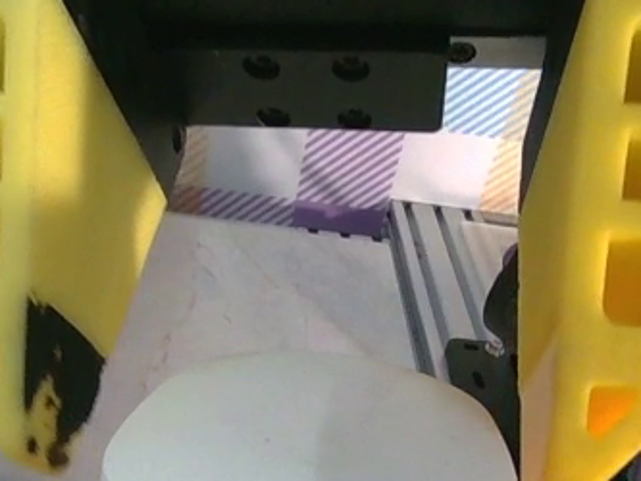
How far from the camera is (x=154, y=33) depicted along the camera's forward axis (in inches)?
5.33

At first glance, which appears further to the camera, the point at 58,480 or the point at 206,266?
the point at 206,266

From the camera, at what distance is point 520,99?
27.22 inches

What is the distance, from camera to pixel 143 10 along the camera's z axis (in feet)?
0.43

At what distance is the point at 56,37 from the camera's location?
0.10 m

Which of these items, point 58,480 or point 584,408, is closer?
point 584,408

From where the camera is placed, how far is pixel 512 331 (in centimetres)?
39.6

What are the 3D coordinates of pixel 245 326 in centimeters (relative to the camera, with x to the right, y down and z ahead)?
(-5.3, 6.1, 53.1)

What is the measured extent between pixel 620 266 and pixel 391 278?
53.3cm

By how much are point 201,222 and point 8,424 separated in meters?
0.55

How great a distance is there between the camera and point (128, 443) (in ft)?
0.23

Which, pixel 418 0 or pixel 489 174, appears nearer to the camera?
pixel 418 0

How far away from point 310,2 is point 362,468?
0.278 ft

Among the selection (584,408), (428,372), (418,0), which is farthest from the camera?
(428,372)

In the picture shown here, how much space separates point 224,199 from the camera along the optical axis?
724 mm

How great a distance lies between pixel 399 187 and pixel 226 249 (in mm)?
201

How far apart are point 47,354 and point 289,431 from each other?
0.04 meters

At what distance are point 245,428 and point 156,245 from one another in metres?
0.54

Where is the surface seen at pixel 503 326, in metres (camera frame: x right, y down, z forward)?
(0.097, 0.046, 0.400)

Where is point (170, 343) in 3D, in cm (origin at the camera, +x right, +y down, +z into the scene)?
(-10.1, 6.9, 50.0)

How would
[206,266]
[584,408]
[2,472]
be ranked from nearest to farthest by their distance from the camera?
[584,408] → [2,472] → [206,266]

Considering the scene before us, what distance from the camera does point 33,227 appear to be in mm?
91

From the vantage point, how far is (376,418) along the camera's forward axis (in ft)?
0.24
